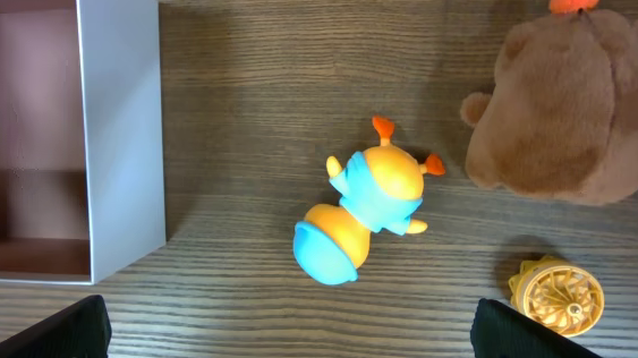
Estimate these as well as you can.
In image terms, to be aligned with the gripper, the small yellow ridged disc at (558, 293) must travel to the left.
Horizontal move in the image needed to bring the blue-orange toy to the small yellow ridged disc: right.
from the camera's view, the brown plush bear is, relative to the blue-orange toy, on the right.
Vertical direction of the brown plush bear from the small yellow ridged disc in the frame: up
Along the image's vertical axis, the small yellow ridged disc is displaced from the blue-orange toy in this direction: down.
